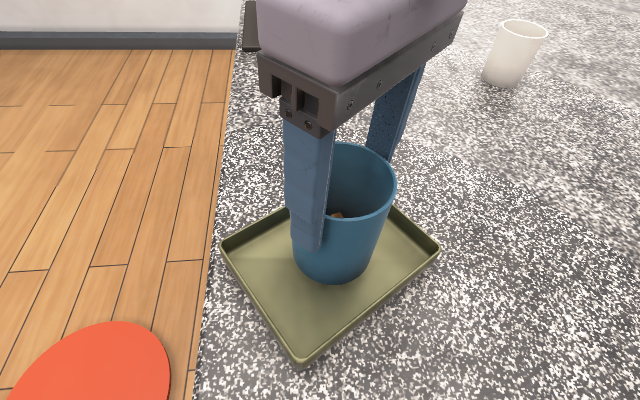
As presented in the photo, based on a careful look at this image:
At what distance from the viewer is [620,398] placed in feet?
0.89

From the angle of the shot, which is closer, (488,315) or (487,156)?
(488,315)

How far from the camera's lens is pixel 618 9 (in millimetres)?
878

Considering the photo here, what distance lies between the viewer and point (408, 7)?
0.14 meters

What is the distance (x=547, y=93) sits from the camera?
1.903 feet

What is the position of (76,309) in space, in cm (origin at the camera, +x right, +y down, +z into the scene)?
(-78.5, 35.3, 105.5)

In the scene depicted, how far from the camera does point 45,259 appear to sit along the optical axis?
45.74 inches

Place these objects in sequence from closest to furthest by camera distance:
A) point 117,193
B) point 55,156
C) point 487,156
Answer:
point 487,156 < point 117,193 < point 55,156

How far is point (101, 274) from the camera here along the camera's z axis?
1.14 m

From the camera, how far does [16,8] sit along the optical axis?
2.00 metres

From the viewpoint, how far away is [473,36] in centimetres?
72.0

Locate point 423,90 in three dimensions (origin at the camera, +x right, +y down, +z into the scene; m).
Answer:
(0.179, -0.189, 0.566)

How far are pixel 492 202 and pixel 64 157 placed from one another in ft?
5.79

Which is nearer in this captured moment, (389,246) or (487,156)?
(389,246)

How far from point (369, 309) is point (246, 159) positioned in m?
0.25

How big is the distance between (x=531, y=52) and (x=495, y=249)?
14.61 inches

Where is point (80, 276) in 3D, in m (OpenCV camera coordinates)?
(-0.825, 0.264, 1.127)

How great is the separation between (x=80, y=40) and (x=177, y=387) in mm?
2233

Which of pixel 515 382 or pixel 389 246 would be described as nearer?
pixel 515 382

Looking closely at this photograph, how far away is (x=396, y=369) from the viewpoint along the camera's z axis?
27.7cm

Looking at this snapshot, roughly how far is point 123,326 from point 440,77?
1.11 metres

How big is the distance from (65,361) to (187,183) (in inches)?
29.13

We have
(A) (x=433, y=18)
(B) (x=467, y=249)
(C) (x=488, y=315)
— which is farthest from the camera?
(B) (x=467, y=249)
